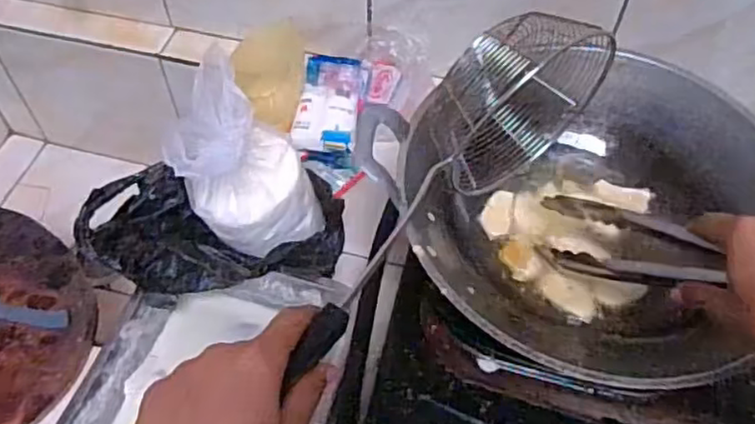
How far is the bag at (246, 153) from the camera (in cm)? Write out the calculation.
Endpoints: (196, 72), (319, 233)
Real size: about 18.5 cm
Size in the image = sqrt((319 - 196)^2 + (233 - 72)^2) = 203 px
Focal length: about 650 px
Distance = focal length * real size / size in the image = 650 * 18.5 / 203 = 59.2 cm
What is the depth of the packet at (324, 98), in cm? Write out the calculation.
Endpoints: (338, 56), (316, 154)
Real size: about 12.5 cm
Size in the image = sqrt((338 - 316)^2 + (154 - 56)^2) = 100 px
Distance = focal length * real size / size in the image = 650 * 12.5 / 100 = 81.2 cm
